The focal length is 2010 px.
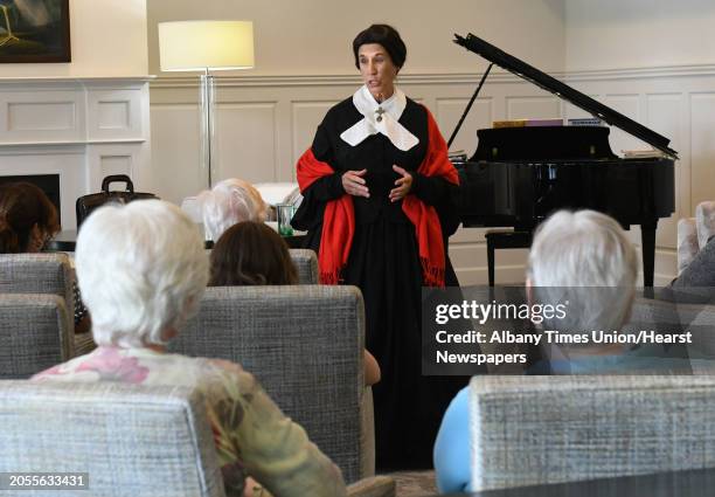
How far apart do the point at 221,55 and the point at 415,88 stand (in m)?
2.55

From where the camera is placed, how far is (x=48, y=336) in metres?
3.81

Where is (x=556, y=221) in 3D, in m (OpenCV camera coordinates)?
(0.31, -0.04, 3.14)

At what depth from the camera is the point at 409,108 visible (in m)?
6.85

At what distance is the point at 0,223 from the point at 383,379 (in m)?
1.54

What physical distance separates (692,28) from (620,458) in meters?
10.2

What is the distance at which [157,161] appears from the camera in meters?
12.5

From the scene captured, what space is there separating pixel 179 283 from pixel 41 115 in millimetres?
8467

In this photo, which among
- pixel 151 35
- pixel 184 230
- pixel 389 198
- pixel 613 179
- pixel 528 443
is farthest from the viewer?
pixel 151 35

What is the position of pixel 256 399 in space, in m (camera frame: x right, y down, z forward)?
(-0.13, 0.19, 2.56)

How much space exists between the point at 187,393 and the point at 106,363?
425 mm

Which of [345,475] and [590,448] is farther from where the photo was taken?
[345,475]

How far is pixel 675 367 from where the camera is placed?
12.3 ft

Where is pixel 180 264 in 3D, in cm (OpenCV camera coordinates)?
(-23, 2, 266)

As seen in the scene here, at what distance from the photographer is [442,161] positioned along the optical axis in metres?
6.88

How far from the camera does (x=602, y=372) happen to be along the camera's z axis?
123 inches

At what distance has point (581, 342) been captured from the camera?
10.3ft

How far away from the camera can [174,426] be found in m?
2.25

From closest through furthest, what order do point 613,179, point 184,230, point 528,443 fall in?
point 528,443, point 184,230, point 613,179

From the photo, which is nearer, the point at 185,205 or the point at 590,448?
the point at 590,448

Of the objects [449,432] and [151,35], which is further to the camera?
[151,35]

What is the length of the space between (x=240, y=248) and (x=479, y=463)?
2.09 meters

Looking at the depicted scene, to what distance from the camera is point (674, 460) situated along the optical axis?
2.26 m
